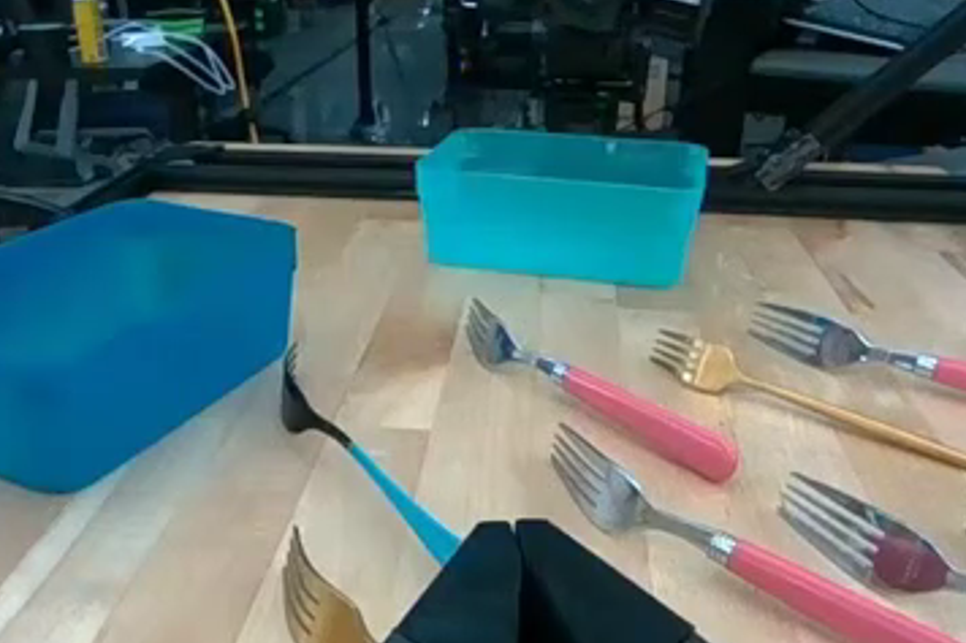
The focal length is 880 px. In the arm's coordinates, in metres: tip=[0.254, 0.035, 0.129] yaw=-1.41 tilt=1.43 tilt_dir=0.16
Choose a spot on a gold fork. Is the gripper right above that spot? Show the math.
Gold fork: at (826, 405)
Where the gripper would land: below the picture
Offset right in the picture ≈ 0.185 m
Offset up in the picture ≈ 0.289 m
Picture right, in the arm's axes = (cos(yaw), sin(yaw)) = (cos(-1.41), sin(-1.41)) = (0.160, -0.987)
Picture up, in the arm's axes = (-sin(yaw), cos(yaw)) = (0.987, 0.160)
Move = offset right × picture right + offset up × picture up = 0.185 × (0.160, -0.987) + 0.289 × (0.987, 0.160) = (0.315, -0.136) m
New position = tip + move = (0.254, 0.035) + (0.315, -0.136) = (0.569, -0.101) m
Length of the move = √(0.315² + (-0.136)²) = 0.343 m
Lined up (within 0.02 m)? 0.343 ≥ 0.02, so no
